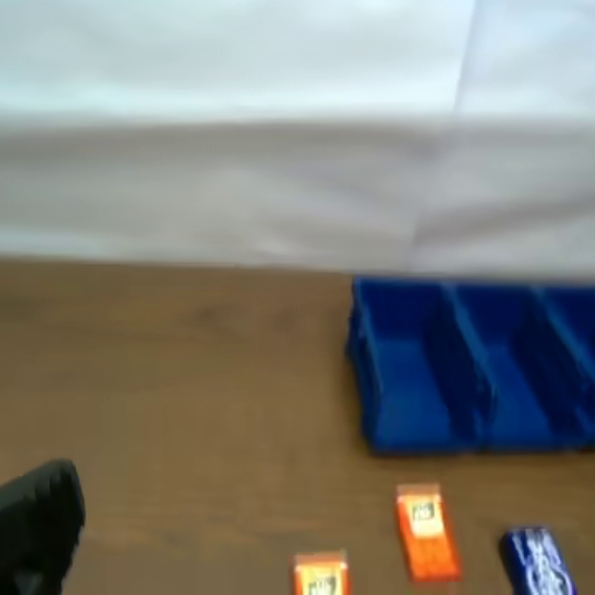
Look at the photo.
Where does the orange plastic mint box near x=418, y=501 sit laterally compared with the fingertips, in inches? 2.2 in to the right.
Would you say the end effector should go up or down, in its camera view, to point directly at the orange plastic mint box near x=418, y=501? Down.
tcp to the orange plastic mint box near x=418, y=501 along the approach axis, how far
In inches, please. 9.5 in.
